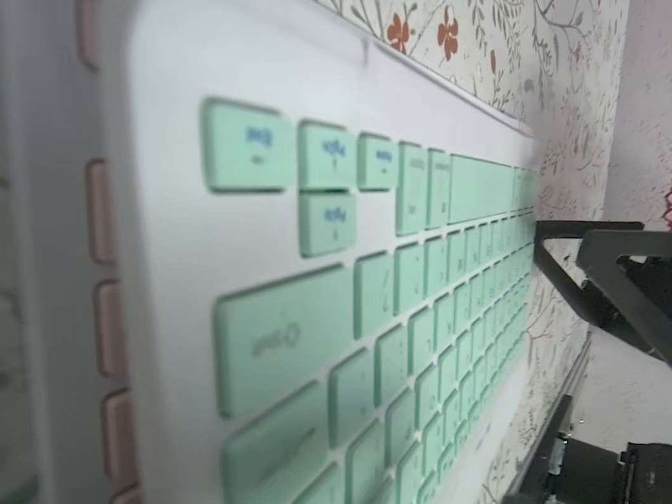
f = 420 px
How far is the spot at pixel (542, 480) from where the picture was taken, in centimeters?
About 36.0 centimeters.
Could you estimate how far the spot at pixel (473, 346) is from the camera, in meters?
The spot at pixel (473, 346) sits about 0.179 meters away.
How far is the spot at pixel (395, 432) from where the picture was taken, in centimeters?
I'd say 11.8 centimeters.
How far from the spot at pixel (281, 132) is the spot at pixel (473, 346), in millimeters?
It comes to 140 millimeters.
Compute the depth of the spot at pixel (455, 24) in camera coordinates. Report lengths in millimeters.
Estimated at 147 millimeters.
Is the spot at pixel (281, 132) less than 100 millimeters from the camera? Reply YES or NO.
YES
